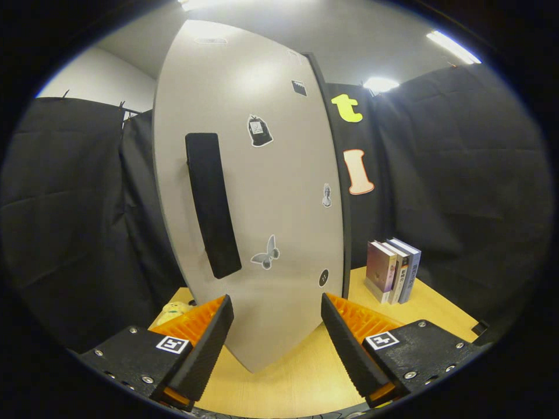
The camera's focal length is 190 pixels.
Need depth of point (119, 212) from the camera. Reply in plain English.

Roughly 0.86 m from the viewpoint.

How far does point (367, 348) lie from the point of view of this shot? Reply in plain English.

Somewhere near 0.06 m.

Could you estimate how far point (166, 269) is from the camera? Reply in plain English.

Approximately 0.98 m.

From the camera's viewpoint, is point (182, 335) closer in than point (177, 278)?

yes

